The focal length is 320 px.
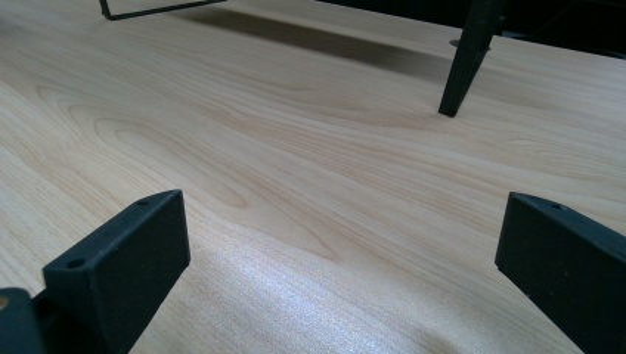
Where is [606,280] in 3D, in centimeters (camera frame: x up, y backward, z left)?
(-2.1, -6.5, -5.9)

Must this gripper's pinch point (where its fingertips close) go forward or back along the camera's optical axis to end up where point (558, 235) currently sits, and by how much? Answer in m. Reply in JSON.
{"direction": "back", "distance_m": 0.038}

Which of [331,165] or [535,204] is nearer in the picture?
[535,204]

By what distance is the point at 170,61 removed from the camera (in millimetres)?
410

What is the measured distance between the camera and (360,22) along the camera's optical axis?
62.8cm

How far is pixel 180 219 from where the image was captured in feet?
0.30

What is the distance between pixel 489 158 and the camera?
276mm

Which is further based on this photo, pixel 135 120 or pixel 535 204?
pixel 135 120

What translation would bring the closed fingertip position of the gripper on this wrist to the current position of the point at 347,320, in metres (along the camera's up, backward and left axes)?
(-0.063, -0.042, -0.008)

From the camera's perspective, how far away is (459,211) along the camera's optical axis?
8.68 inches

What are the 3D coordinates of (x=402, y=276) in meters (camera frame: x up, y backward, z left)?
(-0.055, -0.176, -0.049)

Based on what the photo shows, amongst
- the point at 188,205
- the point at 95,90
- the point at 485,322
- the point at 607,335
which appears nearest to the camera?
the point at 607,335

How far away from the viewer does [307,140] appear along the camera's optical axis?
0.917ft

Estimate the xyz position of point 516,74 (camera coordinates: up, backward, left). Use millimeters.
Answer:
(142, -443, -283)

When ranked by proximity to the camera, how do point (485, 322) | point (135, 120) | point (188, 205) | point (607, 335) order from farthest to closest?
point (135, 120)
point (188, 205)
point (485, 322)
point (607, 335)

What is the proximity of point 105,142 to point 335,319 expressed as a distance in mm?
231

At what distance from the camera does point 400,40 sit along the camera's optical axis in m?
0.54

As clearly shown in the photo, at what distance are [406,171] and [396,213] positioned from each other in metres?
0.05

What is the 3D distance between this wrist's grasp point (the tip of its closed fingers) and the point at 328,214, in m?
0.10

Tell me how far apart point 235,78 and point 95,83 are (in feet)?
0.49

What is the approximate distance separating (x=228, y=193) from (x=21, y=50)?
40.1cm

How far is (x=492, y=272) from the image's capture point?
0.598 ft

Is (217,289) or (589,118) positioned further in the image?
(589,118)

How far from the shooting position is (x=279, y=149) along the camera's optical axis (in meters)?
0.27

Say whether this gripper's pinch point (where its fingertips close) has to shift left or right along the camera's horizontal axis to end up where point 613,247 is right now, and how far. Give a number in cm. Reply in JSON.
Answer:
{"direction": "right", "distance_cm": 5.3}

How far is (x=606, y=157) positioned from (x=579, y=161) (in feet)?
0.11

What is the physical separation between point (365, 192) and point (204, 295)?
0.411 ft
